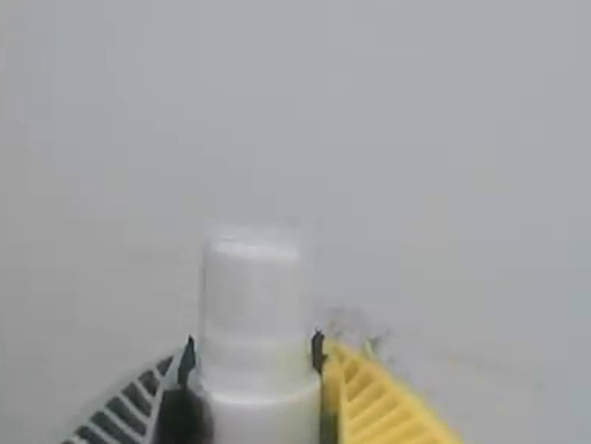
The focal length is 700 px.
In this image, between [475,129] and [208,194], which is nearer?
[475,129]

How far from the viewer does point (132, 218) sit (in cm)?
92.0

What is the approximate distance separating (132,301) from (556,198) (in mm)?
564

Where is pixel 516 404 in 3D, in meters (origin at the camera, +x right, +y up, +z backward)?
(0.190, -0.157, -0.602)

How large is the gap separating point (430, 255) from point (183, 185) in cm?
34.6

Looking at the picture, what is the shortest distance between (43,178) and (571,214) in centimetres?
77.0

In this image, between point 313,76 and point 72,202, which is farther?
point 72,202

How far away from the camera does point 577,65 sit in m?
0.587

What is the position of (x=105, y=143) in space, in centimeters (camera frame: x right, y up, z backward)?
(-26.2, 10.8, -95.5)

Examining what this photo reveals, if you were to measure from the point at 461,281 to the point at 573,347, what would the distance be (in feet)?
0.359

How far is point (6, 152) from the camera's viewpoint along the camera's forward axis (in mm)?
1101

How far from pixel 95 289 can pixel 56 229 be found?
129 mm

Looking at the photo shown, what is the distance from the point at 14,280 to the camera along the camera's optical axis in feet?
3.619

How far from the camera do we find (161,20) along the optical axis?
893 mm

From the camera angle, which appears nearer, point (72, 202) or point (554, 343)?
point (554, 343)

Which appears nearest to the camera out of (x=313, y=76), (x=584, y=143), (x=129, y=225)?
(x=584, y=143)

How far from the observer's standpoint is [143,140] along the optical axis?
0.909 metres

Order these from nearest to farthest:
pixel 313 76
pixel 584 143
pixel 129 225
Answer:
pixel 584 143 → pixel 313 76 → pixel 129 225

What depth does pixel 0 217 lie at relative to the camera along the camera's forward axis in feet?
3.689

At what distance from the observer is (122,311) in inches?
36.94

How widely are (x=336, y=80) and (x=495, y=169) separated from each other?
0.650ft

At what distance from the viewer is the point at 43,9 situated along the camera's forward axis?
3.417 feet

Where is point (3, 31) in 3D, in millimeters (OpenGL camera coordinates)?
(-461, 301, -1101)
